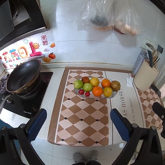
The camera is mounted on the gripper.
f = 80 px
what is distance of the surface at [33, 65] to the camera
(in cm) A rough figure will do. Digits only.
50
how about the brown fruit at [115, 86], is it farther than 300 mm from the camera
Yes.
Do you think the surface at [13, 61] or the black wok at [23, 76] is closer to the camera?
black wok at [23, 76]
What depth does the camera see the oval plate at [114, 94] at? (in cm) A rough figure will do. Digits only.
44
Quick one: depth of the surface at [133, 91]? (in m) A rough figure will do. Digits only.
0.49
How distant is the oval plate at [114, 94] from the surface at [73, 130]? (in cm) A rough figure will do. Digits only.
31
